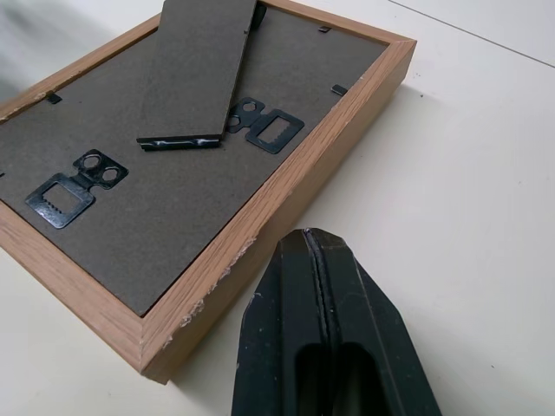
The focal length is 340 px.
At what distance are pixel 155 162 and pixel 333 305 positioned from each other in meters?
0.075

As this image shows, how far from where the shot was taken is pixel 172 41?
0.461ft

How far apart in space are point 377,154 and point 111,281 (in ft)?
0.347

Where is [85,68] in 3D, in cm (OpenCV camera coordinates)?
(-7.8, -5.8, 14.1)

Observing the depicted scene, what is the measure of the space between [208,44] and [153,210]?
78mm

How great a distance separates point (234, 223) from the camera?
0.093 meters

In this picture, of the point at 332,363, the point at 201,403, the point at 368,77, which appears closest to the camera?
the point at 332,363

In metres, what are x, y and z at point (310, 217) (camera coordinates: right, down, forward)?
(0.013, 0.004, 0.121)

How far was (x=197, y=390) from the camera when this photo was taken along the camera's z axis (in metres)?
0.090

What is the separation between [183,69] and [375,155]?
8.2 centimetres

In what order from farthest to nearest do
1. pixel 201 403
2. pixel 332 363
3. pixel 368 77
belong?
1. pixel 368 77
2. pixel 201 403
3. pixel 332 363

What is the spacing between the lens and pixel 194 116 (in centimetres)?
11.6

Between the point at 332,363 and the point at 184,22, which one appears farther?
the point at 184,22

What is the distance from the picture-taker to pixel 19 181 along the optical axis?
107mm

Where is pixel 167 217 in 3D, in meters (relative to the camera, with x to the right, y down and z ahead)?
(-0.030, 0.003, 0.096)

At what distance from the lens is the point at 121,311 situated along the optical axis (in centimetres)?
7.9

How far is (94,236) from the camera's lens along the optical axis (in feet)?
0.306

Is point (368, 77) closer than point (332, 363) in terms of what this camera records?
No

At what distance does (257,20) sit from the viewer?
6.09 inches

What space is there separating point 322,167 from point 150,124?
6.0 centimetres

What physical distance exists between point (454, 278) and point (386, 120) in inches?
2.94

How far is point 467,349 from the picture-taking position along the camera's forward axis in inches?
3.69
